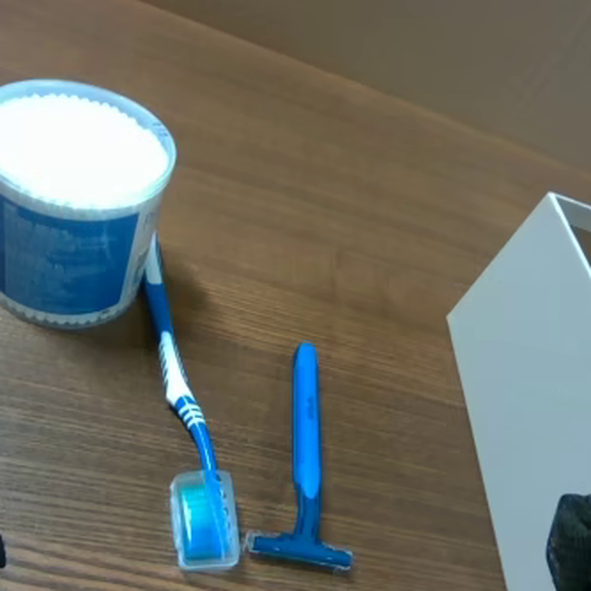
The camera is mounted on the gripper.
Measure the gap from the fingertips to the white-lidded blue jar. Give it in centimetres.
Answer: 16.5 centimeters
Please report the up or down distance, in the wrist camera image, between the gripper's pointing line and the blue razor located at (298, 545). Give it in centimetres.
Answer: Down 11.0 centimeters
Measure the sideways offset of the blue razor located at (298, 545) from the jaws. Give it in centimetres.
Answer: Right 0.9 centimeters
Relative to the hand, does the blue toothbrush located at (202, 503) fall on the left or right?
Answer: Left
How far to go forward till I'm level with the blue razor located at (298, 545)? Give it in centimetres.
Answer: 9.6 centimeters
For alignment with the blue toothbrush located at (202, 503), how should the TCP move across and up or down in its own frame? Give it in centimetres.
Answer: Left 2.9 centimeters, down 9.3 centimeters
